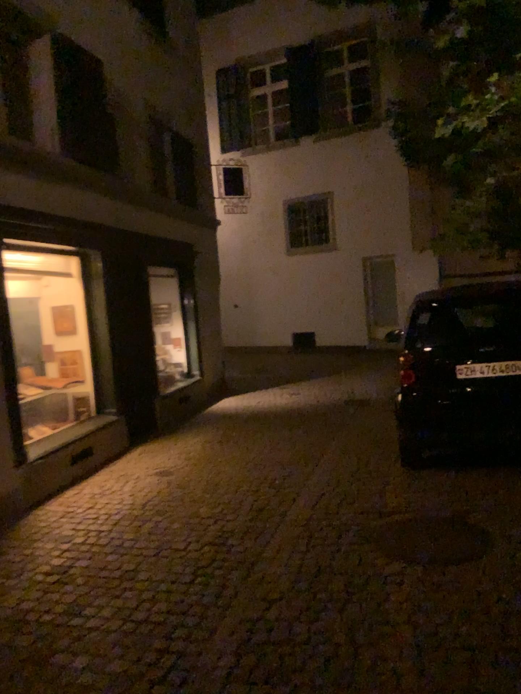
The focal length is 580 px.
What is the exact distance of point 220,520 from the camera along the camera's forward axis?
4.20 metres

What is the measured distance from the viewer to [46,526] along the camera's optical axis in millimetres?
4254

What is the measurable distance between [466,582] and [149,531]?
6.96 feet

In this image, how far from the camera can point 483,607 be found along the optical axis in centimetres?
279

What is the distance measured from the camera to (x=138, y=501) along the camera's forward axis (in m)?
4.64

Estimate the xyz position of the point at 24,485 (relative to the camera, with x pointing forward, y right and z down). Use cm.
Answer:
(468, -189, 117)

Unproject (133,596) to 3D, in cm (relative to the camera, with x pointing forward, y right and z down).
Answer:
(321, -70, 142)

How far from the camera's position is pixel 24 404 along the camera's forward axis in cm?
485

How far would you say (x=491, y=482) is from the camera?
171 inches

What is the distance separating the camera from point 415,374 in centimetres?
490

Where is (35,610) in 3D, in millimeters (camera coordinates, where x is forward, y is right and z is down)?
(3125, -1203, 1454)

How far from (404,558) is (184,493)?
2.01 metres

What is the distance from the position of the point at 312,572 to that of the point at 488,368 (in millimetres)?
2310

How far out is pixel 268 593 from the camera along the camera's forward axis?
3148mm

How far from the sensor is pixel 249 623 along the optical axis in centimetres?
289
